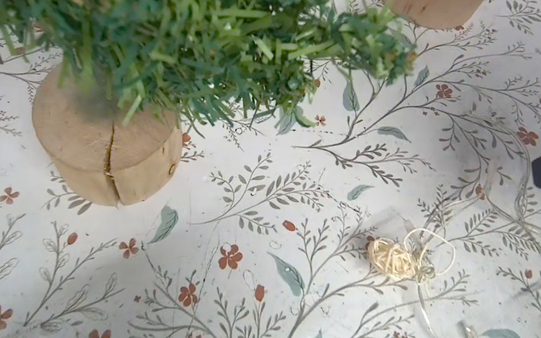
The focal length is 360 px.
Measured from the camera, the spot at pixel (448, 122) is 32.5 centimetres away.
Measured from the camera, the spot at pixel (377, 267) is 25.8 centimetres away.
Measured from the camera, the spot at pixel (428, 47) is 36.3 centimetres away.
Measured from the camera, the spot at pixel (334, 42) is 11.1 centimetres away.
Measured from the camera, the spot at pixel (457, 260) is 27.1 centimetres away.
